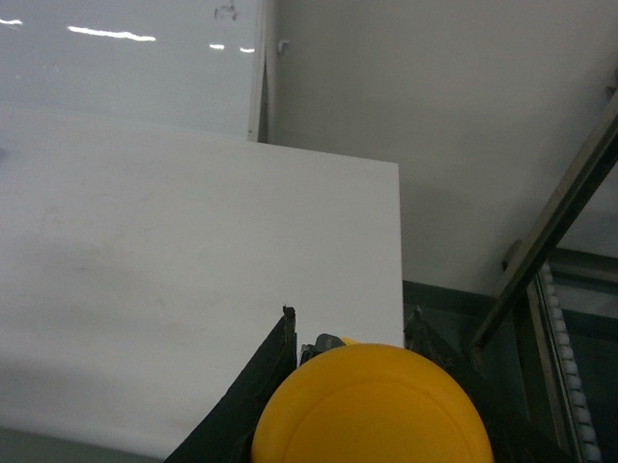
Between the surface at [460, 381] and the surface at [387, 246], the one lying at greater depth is the surface at [387, 246].
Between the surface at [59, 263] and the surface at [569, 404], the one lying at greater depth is the surface at [569, 404].
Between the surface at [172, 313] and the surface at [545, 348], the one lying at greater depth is the surface at [545, 348].
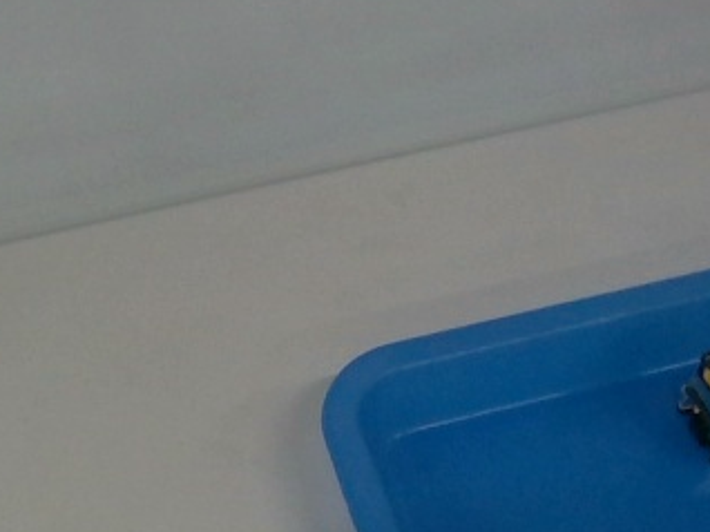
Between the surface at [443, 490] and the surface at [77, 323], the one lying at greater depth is the surface at [77, 323].
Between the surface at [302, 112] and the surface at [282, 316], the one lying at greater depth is the surface at [302, 112].
